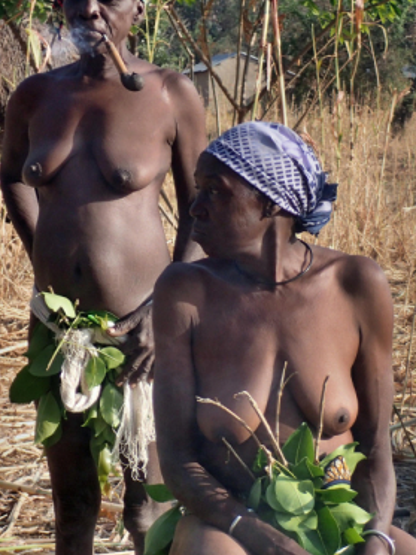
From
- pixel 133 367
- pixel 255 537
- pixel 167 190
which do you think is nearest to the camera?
pixel 255 537

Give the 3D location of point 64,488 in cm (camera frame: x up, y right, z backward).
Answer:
(-52, -36, -222)

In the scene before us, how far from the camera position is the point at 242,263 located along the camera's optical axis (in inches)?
71.3

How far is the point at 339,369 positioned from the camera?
177cm

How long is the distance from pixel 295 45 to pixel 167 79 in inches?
622

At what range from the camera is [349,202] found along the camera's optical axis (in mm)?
5594

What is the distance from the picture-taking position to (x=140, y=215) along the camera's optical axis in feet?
7.53

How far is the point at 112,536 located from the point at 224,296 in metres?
1.78

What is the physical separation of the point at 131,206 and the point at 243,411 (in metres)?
0.76

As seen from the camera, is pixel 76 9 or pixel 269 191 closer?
pixel 269 191

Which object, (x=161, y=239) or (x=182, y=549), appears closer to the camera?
(x=182, y=549)

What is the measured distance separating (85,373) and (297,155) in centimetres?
78

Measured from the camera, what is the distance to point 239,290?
1791 millimetres

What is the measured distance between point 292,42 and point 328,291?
1674 cm

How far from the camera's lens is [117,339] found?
222 centimetres

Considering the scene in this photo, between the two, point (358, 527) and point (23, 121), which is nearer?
point (358, 527)

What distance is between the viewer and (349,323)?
5.86ft

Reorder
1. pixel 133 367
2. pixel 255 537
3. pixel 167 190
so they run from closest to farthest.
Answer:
1. pixel 255 537
2. pixel 133 367
3. pixel 167 190

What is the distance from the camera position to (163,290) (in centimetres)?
178

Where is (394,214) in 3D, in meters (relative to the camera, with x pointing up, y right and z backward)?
(0.47, 1.40, -6.86)

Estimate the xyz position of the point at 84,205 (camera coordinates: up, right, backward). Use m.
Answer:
(0.18, -0.30, -2.25)

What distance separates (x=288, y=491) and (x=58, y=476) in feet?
2.77

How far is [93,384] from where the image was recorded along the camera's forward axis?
2170 millimetres
